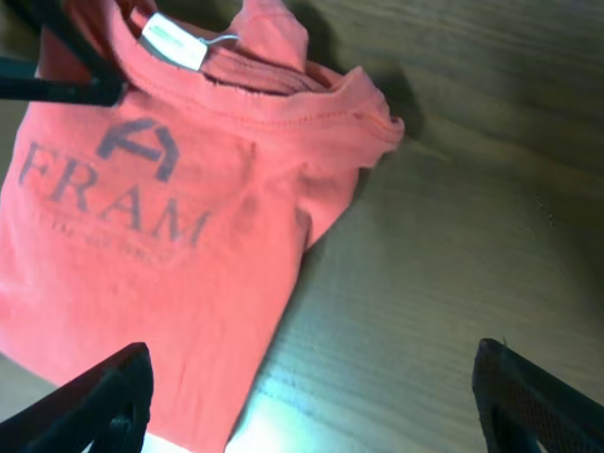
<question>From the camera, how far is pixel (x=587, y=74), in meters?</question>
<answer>I'd say 0.244 m.</answer>
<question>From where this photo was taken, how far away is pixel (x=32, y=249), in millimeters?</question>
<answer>246 mm, roughly.</answer>
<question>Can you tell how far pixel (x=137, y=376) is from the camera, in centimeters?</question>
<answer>Estimated at 8.8 cm.</answer>
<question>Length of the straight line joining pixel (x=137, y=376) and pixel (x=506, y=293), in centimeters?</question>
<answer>Looks like 21.8 cm.</answer>
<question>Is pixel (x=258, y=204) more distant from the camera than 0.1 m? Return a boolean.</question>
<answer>True</answer>
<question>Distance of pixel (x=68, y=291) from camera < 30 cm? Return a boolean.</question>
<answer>True</answer>
